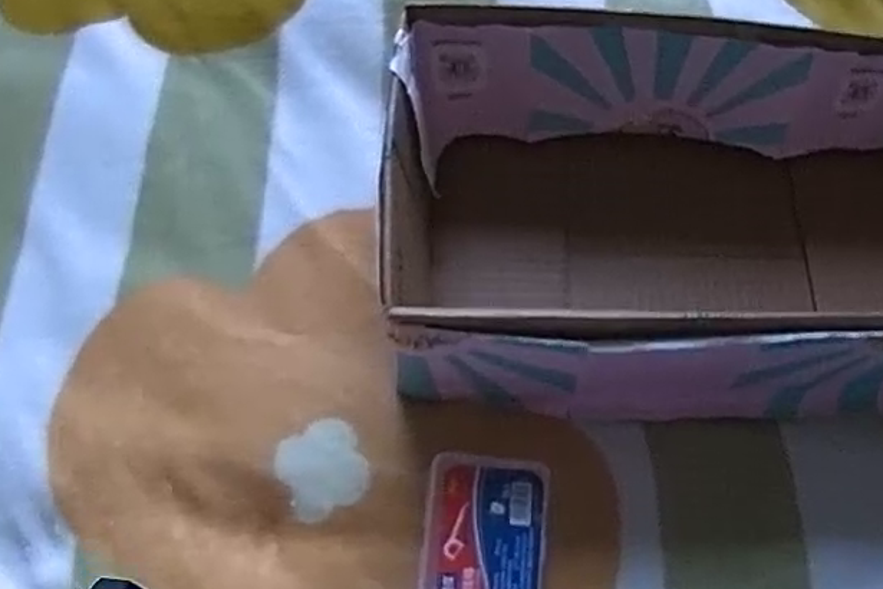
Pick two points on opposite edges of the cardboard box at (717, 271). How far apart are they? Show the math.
Actual span ~ 20.3 cm
Edge pixels: (708, 415), (733, 22)
Span in pixels = sqrt((733 - 708)**2 + (415 - 22)**2) = 394 px
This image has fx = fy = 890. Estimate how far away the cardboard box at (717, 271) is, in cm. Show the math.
Depth = focal length * actual span / span in pixels = 890 * 20.3 / 394 = 45.9 cm
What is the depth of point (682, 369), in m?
0.404
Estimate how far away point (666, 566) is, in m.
0.406
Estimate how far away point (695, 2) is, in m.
0.551
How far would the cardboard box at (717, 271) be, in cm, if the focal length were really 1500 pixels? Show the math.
Depth = focal length * actual span / span in pixels = 1500 * 20.3 / 394 = 77.3 cm
